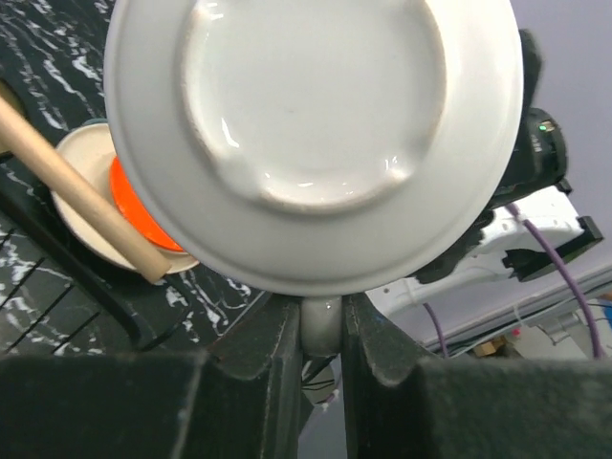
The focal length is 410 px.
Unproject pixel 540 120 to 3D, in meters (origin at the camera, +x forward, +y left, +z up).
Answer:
(0.262, -0.154, 0.072)

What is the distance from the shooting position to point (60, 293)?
1.389 ft

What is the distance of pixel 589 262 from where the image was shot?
0.700m

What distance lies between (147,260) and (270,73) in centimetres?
21.2

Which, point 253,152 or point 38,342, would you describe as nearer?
point 253,152

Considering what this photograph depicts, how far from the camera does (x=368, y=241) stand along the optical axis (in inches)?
4.02

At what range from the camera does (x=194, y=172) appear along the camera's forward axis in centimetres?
10.2

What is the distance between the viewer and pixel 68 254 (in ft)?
0.940

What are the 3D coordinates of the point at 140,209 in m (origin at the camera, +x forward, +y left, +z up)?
(0.482, 0.188, 0.022)

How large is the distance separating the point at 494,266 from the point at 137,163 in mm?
475

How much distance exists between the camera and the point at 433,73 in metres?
0.094

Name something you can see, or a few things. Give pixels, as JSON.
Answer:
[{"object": "cream plate", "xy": [83, 172]}]

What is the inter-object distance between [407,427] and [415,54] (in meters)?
0.082

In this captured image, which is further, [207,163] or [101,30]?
[101,30]

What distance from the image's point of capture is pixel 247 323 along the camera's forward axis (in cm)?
9.7

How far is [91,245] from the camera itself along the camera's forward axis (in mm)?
438

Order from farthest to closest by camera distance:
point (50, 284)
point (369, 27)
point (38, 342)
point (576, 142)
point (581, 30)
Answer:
point (576, 142)
point (581, 30)
point (50, 284)
point (38, 342)
point (369, 27)
